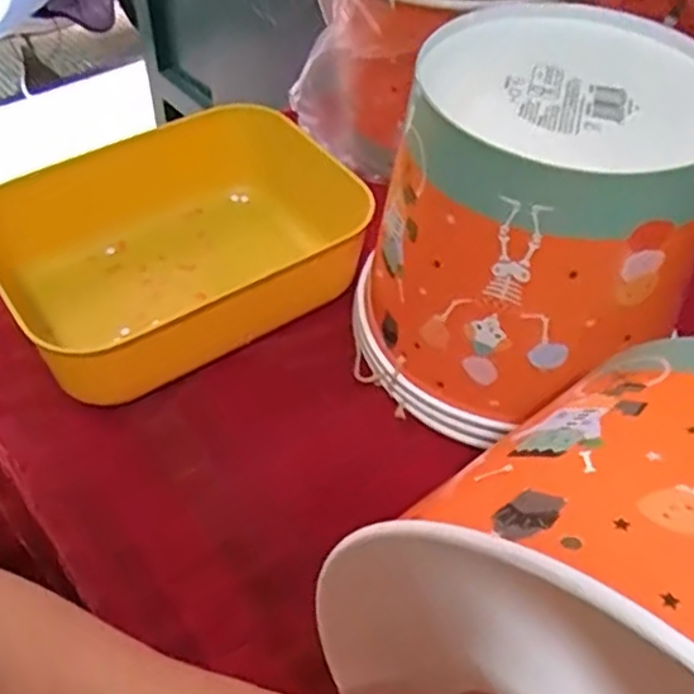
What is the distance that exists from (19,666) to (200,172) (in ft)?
0.993

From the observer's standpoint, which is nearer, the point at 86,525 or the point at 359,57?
the point at 86,525

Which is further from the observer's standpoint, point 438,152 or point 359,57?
point 359,57

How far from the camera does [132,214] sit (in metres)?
0.462

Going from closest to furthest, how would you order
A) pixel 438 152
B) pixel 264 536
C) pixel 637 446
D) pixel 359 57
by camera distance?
pixel 637 446 < pixel 438 152 < pixel 264 536 < pixel 359 57

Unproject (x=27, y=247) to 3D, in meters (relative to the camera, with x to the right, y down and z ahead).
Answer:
(-0.188, -0.059, 0.438)

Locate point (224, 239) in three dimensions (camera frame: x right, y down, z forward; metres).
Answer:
(-0.079, -0.069, 0.483)

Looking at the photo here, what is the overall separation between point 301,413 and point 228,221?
0.162 m

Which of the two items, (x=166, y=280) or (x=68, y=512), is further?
(x=166, y=280)

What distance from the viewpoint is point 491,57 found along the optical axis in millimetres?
336

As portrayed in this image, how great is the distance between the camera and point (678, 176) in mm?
275

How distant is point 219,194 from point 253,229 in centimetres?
3.1

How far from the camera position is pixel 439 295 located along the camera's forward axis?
1.093 ft

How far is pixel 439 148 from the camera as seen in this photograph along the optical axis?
300mm

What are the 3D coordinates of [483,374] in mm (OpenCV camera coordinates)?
(61, 12, 344)

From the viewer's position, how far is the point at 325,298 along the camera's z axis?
0.419 metres

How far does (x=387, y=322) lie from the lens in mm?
370

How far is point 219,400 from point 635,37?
10.20 inches

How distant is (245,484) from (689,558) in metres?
0.220

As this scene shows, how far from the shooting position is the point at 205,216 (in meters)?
0.480

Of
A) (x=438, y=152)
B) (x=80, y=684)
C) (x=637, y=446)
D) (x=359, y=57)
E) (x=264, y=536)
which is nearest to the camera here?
(x=637, y=446)

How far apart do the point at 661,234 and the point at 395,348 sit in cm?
13.1

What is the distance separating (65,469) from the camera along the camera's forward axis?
36.3cm
